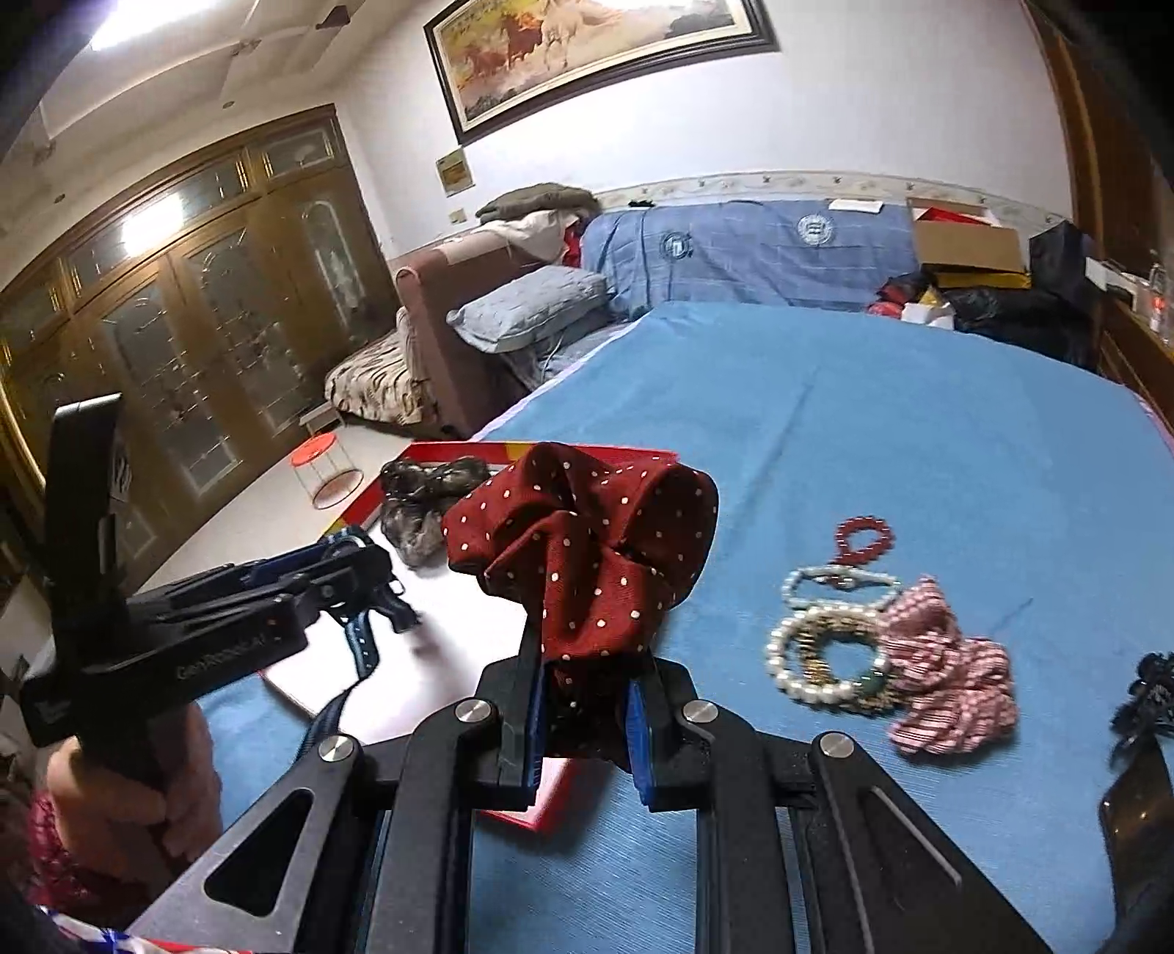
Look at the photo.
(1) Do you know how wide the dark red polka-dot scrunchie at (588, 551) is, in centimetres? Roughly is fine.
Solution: roughly 5 cm
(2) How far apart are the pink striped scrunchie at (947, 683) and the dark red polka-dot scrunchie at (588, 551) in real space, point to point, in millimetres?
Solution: roughly 176 mm
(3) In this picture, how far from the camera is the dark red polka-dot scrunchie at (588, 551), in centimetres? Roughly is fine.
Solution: roughly 10 cm
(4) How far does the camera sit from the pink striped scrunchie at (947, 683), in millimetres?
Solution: roughly 135 mm
